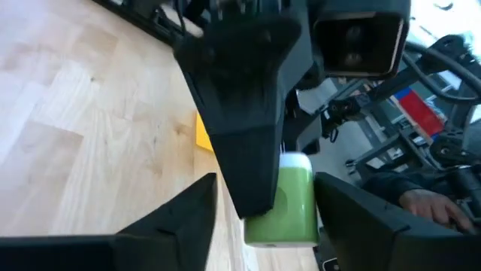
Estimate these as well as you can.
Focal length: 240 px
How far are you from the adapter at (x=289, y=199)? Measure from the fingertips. 1.9cm
